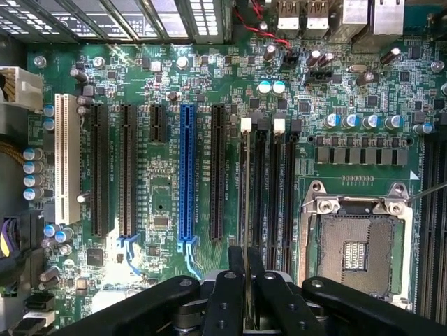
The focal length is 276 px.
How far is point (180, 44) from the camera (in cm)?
18.8
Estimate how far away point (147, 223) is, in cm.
19.3
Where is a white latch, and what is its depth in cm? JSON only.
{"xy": [245, 125], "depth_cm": 16.9}
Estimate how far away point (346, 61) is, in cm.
18.3
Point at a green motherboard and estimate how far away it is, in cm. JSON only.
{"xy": [161, 182], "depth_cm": 19.2}
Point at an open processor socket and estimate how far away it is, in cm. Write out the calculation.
Location: (355, 252)
Edge pixels: (299, 243), (410, 246)
Size in the image = sqrt((410 - 299)^2 + (246 - 243)^2) = 111 px
Actual size ≈ 7.6 cm
Distance = focal length * actual size / size in the image = 276 * 7.6 / 111 = 18.9 cm
